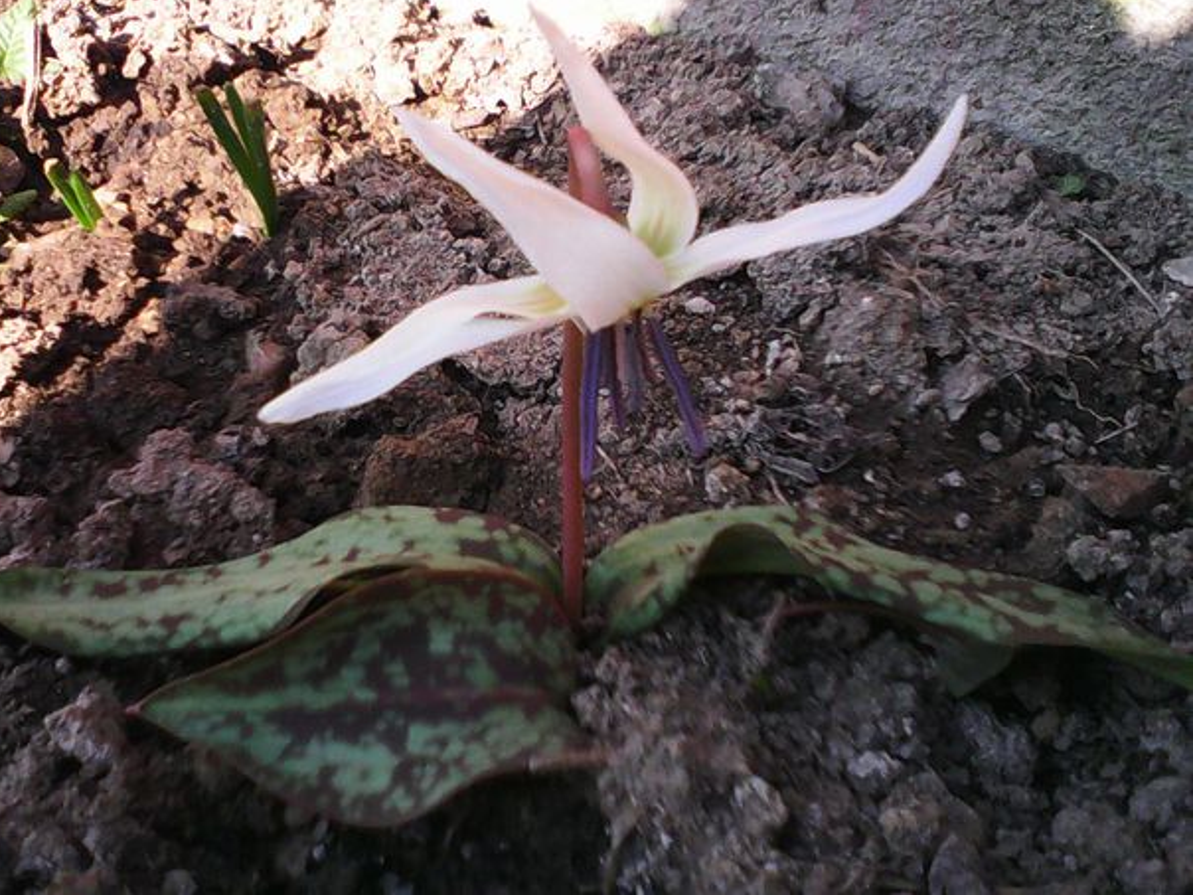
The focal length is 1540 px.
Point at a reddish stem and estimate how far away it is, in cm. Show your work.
Location: (571, 386)
Opposite edges: (571, 623), (583, 129)
Span in pixels = sqrt((583 - 571)**2 + (623 - 129)**2) = 494 px
Real span ~ 6.2 cm
Depth = focal length * real span / span in pixels = 1540 * 6.2 / 494 = 19.3 cm
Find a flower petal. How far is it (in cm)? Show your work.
Location: (423, 344)
Opposite edges: (257, 415), (550, 289)
Span in pixels = sqrt((550 - 257)**2 + (415 - 289)**2) = 319 px
Real span ~ 3.7 cm
Depth = focal length * real span / span in pixels = 1540 * 3.7 / 319 = 17.9 cm
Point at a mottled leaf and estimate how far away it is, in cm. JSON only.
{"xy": [241, 583], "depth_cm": 21.1}
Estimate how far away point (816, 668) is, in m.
0.211
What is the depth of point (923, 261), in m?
0.280
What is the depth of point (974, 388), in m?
0.254
